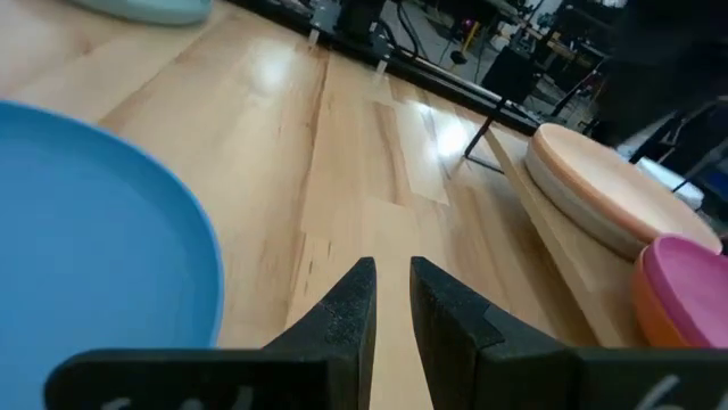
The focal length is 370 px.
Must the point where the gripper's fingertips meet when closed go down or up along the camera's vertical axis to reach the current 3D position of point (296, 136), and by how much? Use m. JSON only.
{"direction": "up", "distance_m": 0.079}

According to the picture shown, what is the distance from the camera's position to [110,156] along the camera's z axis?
188 mm

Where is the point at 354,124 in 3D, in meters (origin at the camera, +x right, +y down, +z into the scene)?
(-0.008, -0.084, 0.378)

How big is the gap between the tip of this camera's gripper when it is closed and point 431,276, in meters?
0.020

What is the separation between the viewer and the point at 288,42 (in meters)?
0.471

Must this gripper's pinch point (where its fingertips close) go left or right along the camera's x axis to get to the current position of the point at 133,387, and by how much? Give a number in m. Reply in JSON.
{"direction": "left", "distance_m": 0.033}

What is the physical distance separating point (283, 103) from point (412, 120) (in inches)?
6.91

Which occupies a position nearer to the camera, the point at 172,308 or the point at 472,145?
the point at 172,308

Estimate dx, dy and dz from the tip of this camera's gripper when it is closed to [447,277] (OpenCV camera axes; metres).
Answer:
(0.010, -0.001, -0.019)

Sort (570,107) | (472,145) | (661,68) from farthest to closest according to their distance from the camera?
(570,107) → (472,145) → (661,68)

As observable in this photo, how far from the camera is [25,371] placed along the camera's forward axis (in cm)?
12.4

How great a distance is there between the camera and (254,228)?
0.217 meters

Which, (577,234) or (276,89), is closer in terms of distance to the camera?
(577,234)

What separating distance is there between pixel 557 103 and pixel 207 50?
4260 mm

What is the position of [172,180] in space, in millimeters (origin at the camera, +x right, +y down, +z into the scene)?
(-95, -13, 184)

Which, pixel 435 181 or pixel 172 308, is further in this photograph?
pixel 435 181

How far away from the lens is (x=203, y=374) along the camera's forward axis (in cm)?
3.5

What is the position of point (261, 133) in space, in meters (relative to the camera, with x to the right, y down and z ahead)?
(-0.081, -0.058, 0.294)

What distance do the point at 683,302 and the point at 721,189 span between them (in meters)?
4.307

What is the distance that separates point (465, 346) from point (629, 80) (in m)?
0.252

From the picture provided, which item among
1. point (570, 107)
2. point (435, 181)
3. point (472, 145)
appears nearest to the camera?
point (435, 181)

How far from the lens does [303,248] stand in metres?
0.222

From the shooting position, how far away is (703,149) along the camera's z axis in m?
3.431

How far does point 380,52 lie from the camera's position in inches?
20.84

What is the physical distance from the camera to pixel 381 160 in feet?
1.138

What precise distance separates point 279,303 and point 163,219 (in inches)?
2.78

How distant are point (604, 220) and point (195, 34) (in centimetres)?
41.6
